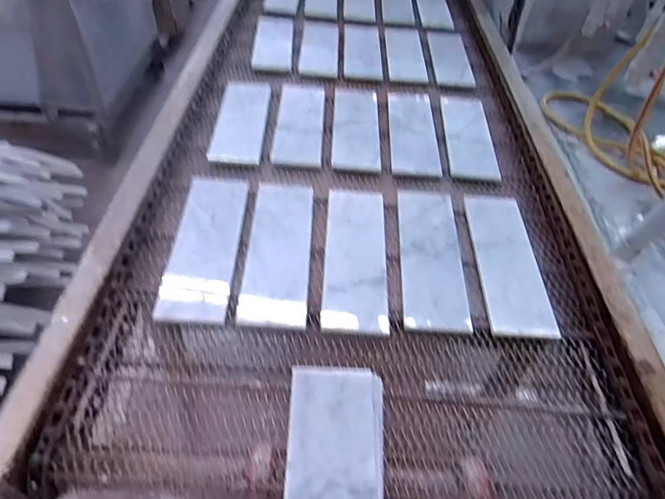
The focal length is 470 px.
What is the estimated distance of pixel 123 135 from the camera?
2416 millimetres

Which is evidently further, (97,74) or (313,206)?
(97,74)

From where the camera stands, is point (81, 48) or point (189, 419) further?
point (81, 48)

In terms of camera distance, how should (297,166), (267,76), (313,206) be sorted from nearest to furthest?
(313,206), (297,166), (267,76)

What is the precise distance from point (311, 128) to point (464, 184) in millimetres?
379

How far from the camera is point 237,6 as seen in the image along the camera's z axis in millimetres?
1642

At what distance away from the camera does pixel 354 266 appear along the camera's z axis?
80.2 centimetres

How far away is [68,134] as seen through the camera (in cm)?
215.8

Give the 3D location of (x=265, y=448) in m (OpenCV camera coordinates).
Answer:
(-0.086, 0.257, 0.602)

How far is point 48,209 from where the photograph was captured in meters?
1.60

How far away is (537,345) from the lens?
2.422ft

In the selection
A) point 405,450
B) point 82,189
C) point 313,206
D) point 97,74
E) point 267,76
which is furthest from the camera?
point 97,74

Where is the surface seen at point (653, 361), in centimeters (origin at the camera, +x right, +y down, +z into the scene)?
(51.5, 18.0, 74.8)

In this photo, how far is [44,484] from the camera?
0.57m

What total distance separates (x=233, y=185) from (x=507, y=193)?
0.59 metres

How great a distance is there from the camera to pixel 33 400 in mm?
606

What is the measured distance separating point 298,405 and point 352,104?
0.85 meters

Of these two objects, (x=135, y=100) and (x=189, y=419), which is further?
(x=135, y=100)

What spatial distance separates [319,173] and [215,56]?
2.006ft

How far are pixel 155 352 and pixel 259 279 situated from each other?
19.2cm

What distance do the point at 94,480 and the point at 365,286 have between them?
45.8 cm

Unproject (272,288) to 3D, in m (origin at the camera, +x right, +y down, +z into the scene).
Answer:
(-0.097, 0.064, 0.760)

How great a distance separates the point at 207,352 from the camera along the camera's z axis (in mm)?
686
